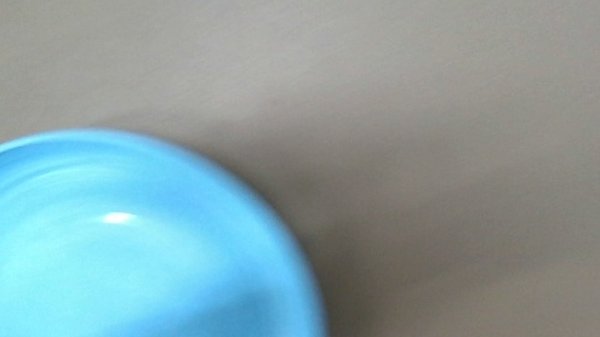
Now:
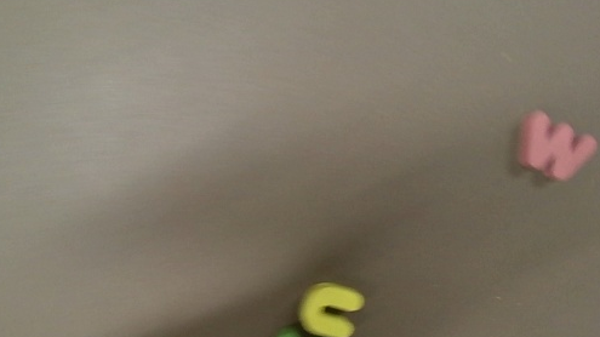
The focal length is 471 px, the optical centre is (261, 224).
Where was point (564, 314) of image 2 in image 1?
out of view
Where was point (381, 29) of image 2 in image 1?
out of view
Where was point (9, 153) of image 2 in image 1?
[541, 90]
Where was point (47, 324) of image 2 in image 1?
[527, 254]
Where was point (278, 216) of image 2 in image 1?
out of view
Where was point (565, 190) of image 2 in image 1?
out of view
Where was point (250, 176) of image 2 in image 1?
out of view
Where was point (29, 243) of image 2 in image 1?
[534, 177]
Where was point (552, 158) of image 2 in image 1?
out of view
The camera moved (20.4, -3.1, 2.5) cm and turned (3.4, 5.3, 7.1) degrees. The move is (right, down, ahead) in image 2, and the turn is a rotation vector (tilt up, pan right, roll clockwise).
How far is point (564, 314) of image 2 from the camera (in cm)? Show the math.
In image 1: out of view, so can't triangulate
Estimated depth ≈ 24.0 cm
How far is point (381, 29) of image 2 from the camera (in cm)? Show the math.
In image 1: out of view, so can't triangulate
Estimated depth ≈ 20.7 cm
